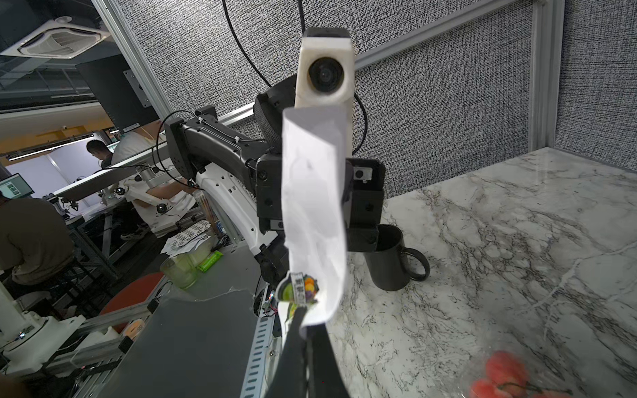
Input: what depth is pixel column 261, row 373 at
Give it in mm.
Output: 436 mm.
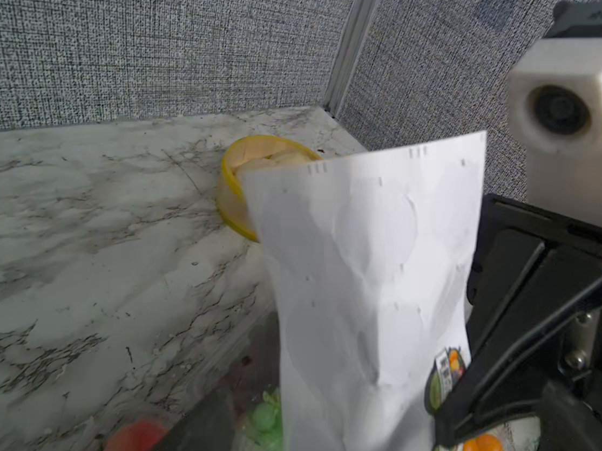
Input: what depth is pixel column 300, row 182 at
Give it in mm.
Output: 81 mm.
